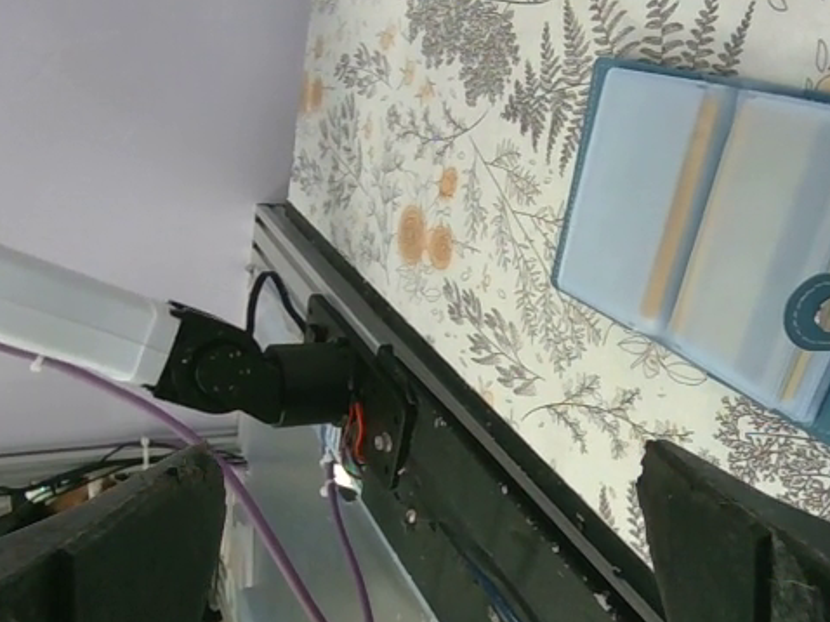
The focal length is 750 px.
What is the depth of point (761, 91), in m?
0.256
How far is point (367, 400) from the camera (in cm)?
55.0
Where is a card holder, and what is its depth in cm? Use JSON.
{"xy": [763, 197], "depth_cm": 25.0}
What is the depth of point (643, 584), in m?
0.328
